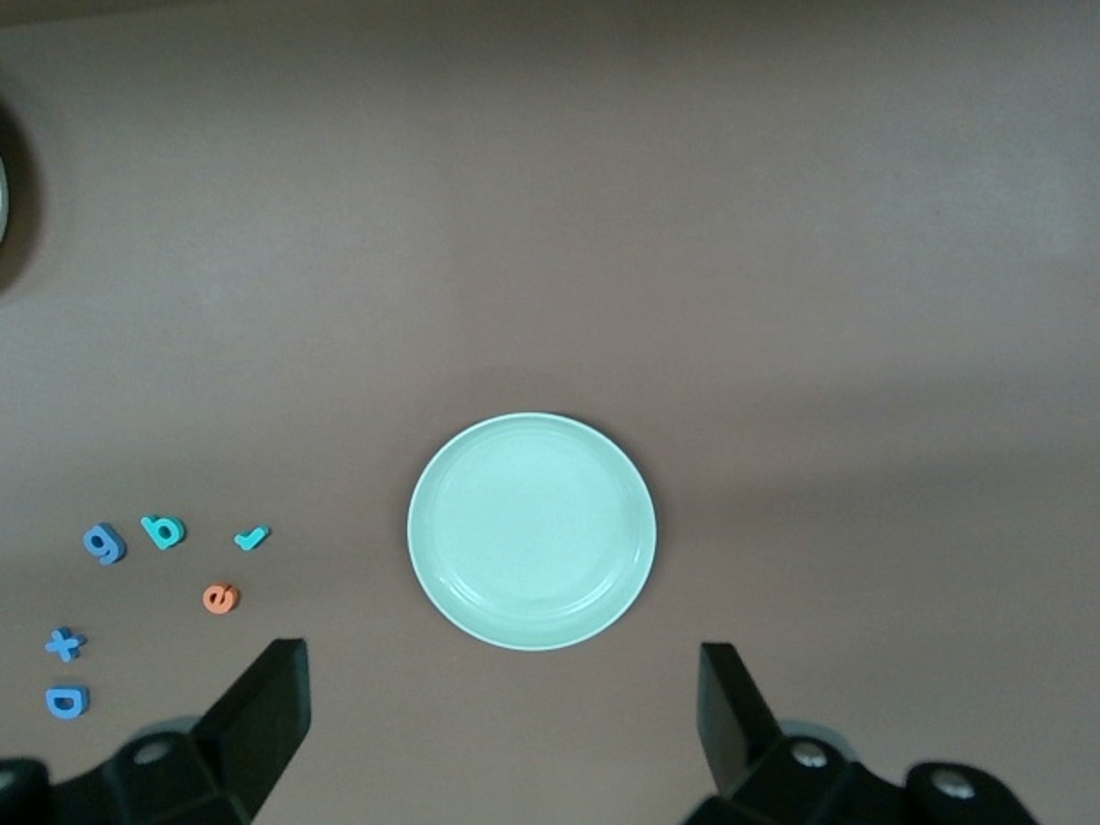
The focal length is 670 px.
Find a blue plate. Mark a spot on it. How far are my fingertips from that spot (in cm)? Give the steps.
Where the fingertips would meet: pixel (510, 657), depth ≈ 16.4 cm
Blue plate: pixel (533, 523), depth ≈ 55.2 cm
Forward = object depth − fingertip depth = 55.2 − 16.4 = 38.8 cm
Right of the fingertips ≈ -0.6 cm
Down from the fingertips ≈ 3.0 cm
Distance = √(forward² + right² + down²) = √(38.8² + (-0.6)² + 3.0²) = 38.9 cm
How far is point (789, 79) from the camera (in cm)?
49.0
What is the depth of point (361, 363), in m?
0.536
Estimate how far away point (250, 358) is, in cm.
53.9
